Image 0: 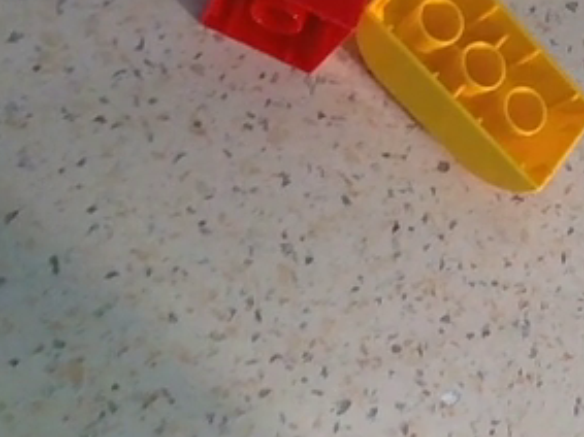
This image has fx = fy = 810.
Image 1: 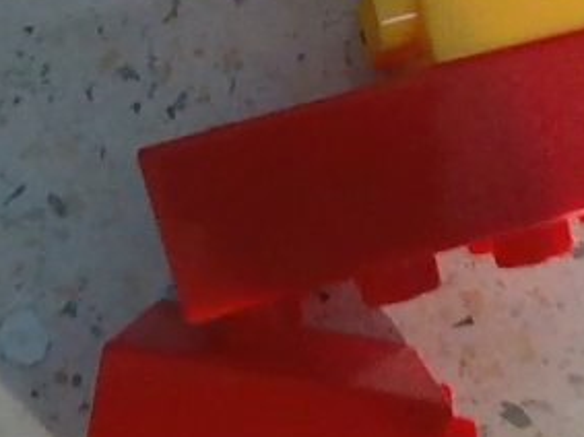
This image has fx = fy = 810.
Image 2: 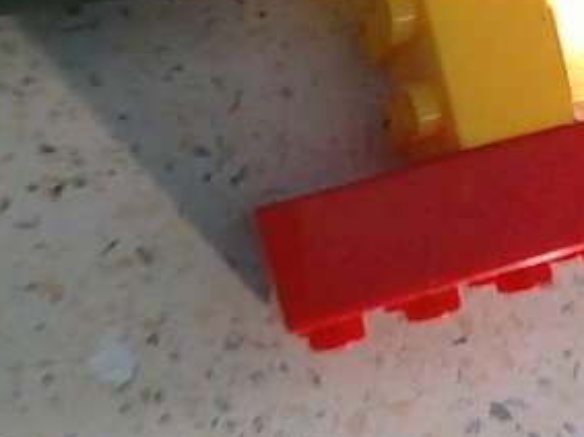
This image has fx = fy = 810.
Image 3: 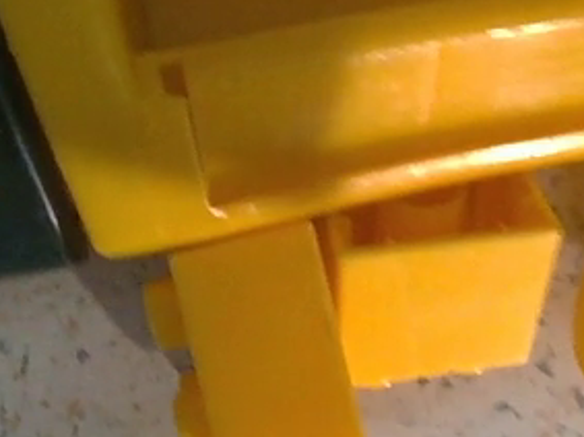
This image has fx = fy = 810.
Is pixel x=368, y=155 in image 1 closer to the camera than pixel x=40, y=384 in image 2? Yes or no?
yes
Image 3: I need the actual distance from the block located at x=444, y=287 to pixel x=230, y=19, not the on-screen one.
5.5 centimetres
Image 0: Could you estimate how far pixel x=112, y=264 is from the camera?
18.9 centimetres
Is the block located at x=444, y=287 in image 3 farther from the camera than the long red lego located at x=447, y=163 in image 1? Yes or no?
yes
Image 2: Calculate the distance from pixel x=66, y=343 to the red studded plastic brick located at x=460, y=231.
7.2 centimetres
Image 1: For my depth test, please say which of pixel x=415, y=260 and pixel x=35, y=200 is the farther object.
pixel x=35, y=200
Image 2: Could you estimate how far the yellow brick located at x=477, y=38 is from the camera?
12.1 centimetres
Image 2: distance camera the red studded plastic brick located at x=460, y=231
11.9 centimetres
